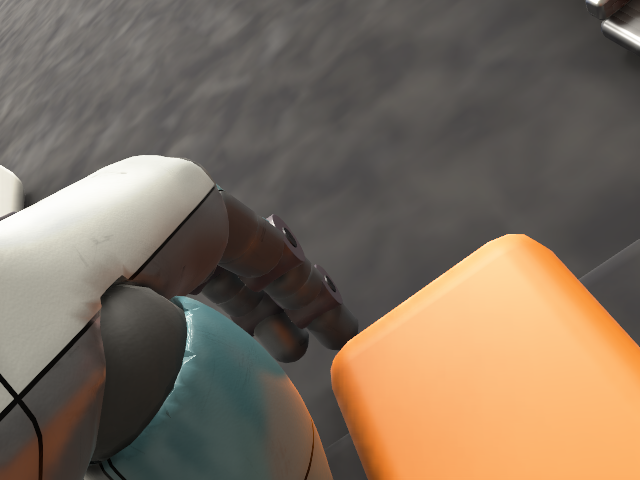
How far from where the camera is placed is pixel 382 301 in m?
0.277

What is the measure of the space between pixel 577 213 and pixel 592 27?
0.111m

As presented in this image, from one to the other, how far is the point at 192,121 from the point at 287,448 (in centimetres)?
41.4

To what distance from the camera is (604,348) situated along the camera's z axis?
4.13 inches

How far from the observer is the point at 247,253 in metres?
0.185

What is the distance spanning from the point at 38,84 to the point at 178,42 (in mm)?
318

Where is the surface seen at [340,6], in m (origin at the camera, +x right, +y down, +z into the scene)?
(0.016, -0.180, 0.438)

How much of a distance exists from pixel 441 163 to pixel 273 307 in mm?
123

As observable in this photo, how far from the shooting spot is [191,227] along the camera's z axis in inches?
5.10

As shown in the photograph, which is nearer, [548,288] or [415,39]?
[548,288]

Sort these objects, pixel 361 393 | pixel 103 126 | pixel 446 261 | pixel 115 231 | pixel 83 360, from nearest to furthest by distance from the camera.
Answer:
pixel 83 360
pixel 115 231
pixel 361 393
pixel 446 261
pixel 103 126

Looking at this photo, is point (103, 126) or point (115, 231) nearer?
point (115, 231)

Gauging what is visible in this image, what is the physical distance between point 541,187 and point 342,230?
0.107 m

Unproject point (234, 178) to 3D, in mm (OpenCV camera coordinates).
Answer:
(-60, -43, 401)

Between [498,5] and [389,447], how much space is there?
299 millimetres

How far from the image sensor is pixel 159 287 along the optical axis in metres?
0.111

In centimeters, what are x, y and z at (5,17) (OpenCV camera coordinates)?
(-63.6, -45.0, 115.3)

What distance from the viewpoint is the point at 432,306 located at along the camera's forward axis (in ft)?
0.422

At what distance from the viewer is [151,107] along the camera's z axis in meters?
0.540

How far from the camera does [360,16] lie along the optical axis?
1.362ft

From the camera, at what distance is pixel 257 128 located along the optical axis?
417 mm

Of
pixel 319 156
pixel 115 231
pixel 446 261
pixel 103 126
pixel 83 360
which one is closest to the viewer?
pixel 83 360

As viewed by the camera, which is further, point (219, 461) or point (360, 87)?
point (360, 87)
